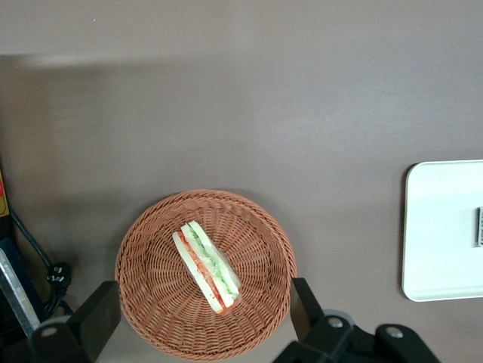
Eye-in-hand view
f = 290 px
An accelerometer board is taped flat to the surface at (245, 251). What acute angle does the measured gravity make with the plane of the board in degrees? Approximately 85°.
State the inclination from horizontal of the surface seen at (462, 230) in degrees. Approximately 1°.
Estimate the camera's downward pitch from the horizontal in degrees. Approximately 83°.
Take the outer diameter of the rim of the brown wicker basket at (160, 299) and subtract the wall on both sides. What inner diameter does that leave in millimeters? Approximately 271mm.
